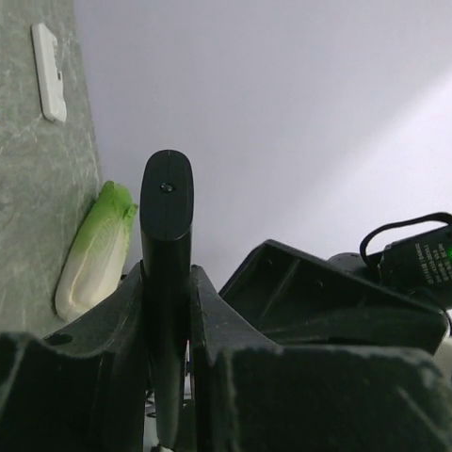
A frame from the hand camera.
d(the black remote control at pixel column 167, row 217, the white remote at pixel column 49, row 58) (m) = 0.52
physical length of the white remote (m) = 0.14
